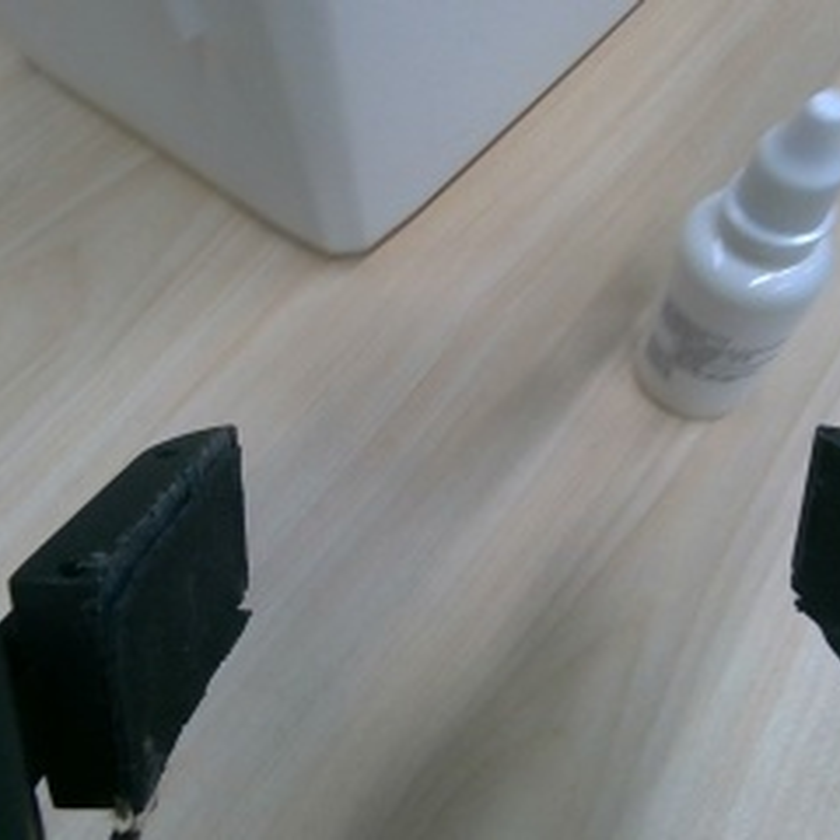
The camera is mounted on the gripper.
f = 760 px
How wide should I open the fingers to get around the small white bottle located at x=750, y=274 (centimeters)? Format: JSON
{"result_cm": 2.8}

